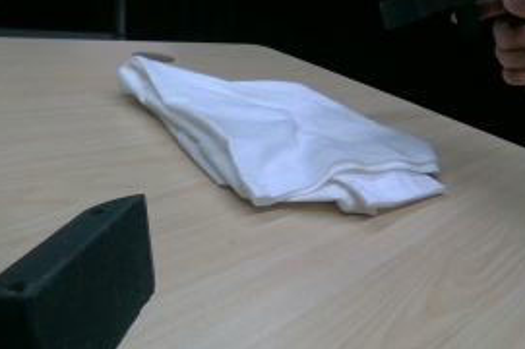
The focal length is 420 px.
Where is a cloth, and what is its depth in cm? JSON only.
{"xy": [287, 140], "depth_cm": 32.0}
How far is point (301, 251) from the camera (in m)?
0.226
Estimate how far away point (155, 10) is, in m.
2.074
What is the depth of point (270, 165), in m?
0.277
